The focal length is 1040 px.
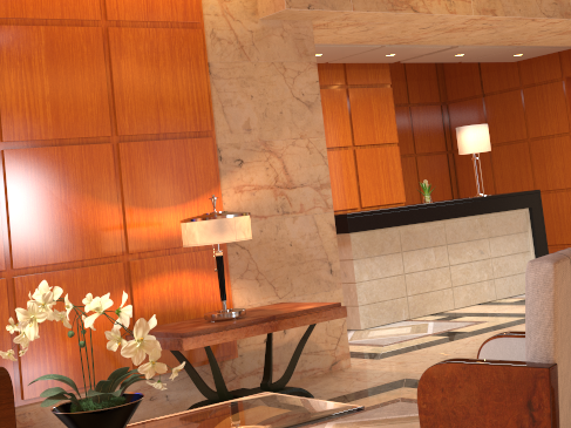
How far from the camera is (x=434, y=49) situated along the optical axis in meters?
12.2

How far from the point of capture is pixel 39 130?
6796 mm

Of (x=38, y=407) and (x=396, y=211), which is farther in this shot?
(x=396, y=211)

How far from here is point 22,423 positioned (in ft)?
22.0

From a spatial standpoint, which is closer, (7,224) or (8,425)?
(8,425)

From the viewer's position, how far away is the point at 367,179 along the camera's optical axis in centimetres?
1351

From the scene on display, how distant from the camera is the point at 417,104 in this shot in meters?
16.4

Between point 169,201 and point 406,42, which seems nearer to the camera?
point 169,201

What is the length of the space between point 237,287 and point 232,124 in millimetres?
1191

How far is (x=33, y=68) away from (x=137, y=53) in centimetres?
78

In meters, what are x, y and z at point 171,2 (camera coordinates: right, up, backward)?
(-0.82, 1.52, -7.42)

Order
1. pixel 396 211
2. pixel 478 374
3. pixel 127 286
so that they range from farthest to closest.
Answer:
1. pixel 396 211
2. pixel 127 286
3. pixel 478 374

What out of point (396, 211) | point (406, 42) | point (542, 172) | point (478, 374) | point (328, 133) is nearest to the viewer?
point (478, 374)

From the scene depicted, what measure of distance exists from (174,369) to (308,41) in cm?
493

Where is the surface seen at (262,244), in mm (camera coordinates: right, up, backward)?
(-171, -221, -7819)

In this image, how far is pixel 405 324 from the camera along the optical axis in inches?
411

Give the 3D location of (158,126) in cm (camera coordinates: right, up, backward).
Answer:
(-89, 62, -731)

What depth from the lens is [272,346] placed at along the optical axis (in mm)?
7354

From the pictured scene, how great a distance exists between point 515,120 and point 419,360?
27.1ft

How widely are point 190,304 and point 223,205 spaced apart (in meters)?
0.76

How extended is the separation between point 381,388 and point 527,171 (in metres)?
9.07

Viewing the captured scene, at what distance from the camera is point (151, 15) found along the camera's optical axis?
7323 millimetres

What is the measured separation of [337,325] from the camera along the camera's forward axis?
8.18 metres
